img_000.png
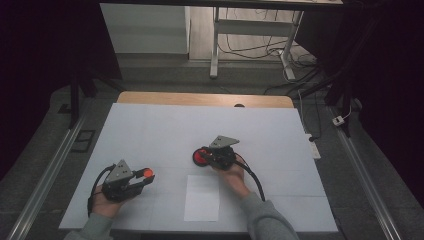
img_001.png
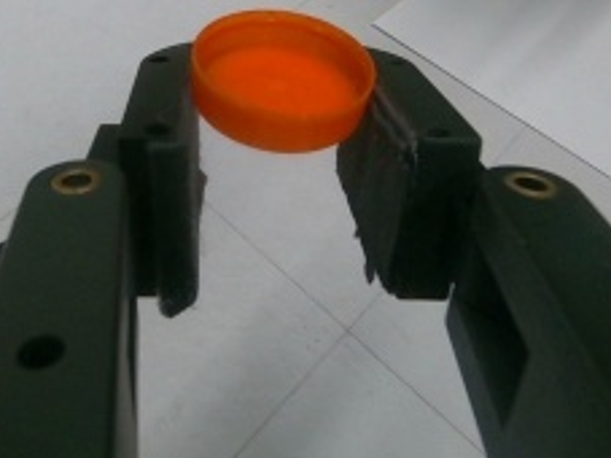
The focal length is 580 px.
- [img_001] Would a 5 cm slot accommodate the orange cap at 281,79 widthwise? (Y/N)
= Y
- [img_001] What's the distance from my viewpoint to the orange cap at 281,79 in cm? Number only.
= 10.8
